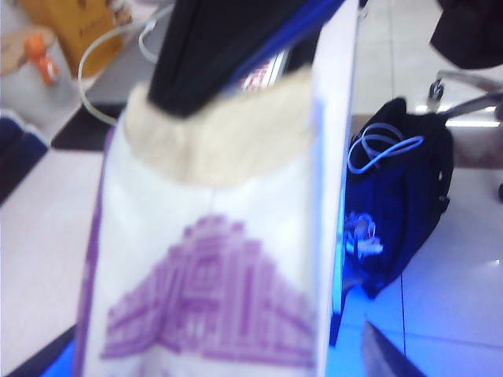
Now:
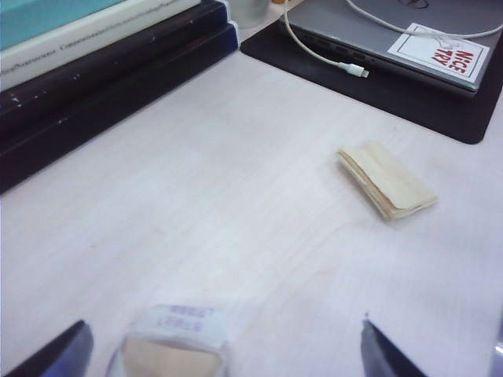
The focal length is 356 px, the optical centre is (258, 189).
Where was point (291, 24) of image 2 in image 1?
[92, 102]
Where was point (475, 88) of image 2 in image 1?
hidden
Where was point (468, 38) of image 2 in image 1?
hidden
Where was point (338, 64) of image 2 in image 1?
hidden
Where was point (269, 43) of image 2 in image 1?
[81, 128]
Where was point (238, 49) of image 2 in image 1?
[50, 148]
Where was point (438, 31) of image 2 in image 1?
hidden
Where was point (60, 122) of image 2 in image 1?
out of view
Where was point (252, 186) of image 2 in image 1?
[70, 305]
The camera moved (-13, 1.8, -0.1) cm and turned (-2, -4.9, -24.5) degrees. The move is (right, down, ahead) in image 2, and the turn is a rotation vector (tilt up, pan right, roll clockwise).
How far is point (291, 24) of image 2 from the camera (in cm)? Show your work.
Same point in image 1: (92, 102)
Lens distortion: small
With the camera's turn undone = (92, 102) rotated by (2, 4.9, 24.5) degrees = (177, 38)
Shift in x = 177 - 291 = -114 px
Pixels from centre = 177 - 258 = -81 px
Depth = (focal length × move right - pixels from centre × move ahead) / shift = (356 × (-13) - (-81) × (-0.1)) / (-114) = (-4628 - 8.1) / (-114) = -4636.1 / (-114) = 40.7 cm
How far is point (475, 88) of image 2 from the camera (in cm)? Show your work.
Same point in image 1: hidden, so can't triangulate
Estimated depth ≈ 34.5 cm
